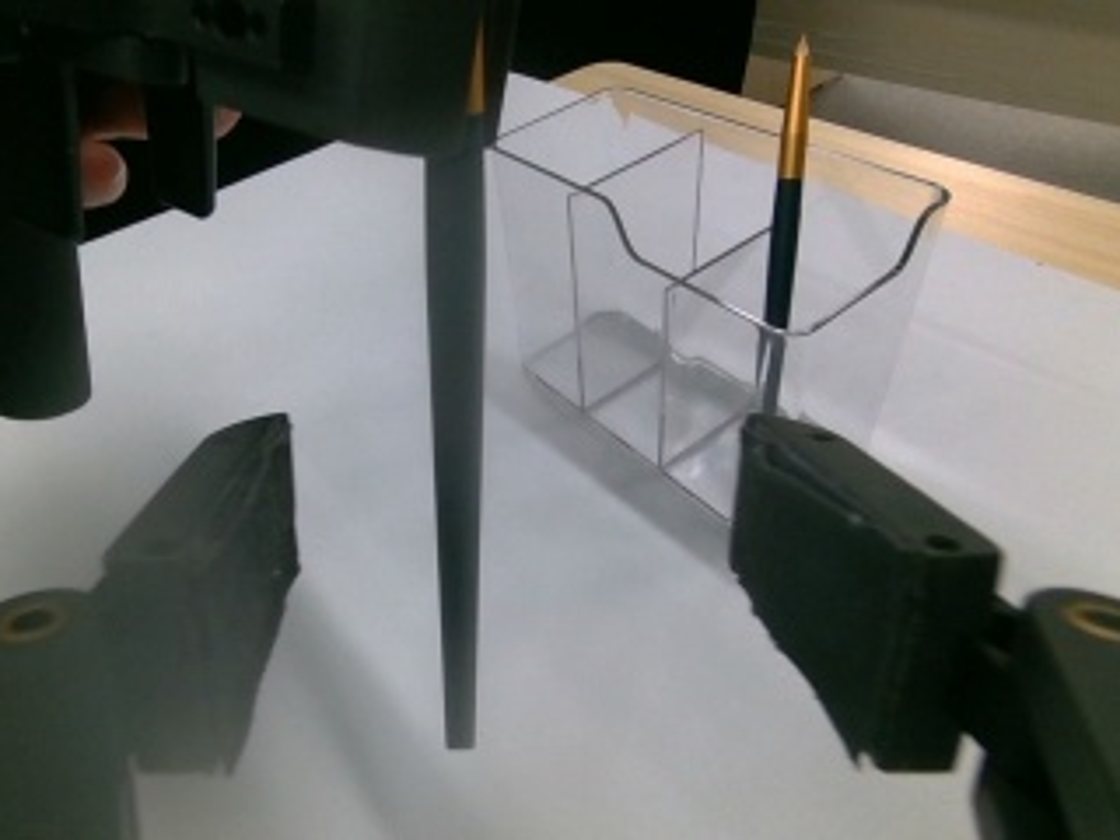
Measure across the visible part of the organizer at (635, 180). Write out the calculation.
Actual span ≈ 12.9 cm
Opposite edges: (509, 247), (889, 369)
Apparent span = √((889 − 509)² + (369 − 247)²) = 399 px
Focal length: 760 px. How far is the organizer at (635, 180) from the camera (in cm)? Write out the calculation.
Depth = focal length × actual span / apparent span = 760 × 12.9 / 399 = 24.6 cm
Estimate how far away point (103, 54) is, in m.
0.105
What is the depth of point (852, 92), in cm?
134.3
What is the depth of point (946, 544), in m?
0.066
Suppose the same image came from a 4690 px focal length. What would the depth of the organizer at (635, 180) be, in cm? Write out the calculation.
Depth = focal length × actual span / apparent span = 4690 × 12.9 / 399 = 151.6 cm
